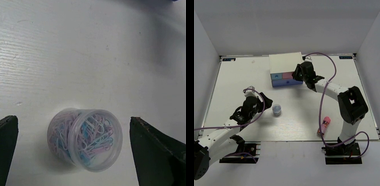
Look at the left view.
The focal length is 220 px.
How far away from the viewer does the surface at (73, 158) sit? Use millimetres.
Answer:
The surface at (73, 158) sits about 201mm away.
How far away from the viewer does the small round pot at (85, 138) sit? Use millimetres.
Answer:
The small round pot at (85, 138) sits about 208mm away.
How far away from the viewer does the surface at (92, 162) sit? Use millimetres.
Answer:
The surface at (92, 162) sits about 209mm away.
How far away from the viewer does the surface at (16, 106) sit? Use millimetres.
Answer:
The surface at (16, 106) sits about 217mm away.
How far away from the viewer does the surface at (144, 117) sit? Use millimetres.
Answer:
The surface at (144, 117) sits about 331mm away.
How far away from the viewer does the surface at (21, 137) sit? Use millimetres.
Answer:
The surface at (21, 137) sits about 219mm away.
What's the distance from my viewpoint to the surface at (88, 174)? Use millimetres.
Answer:
It's about 267mm away.
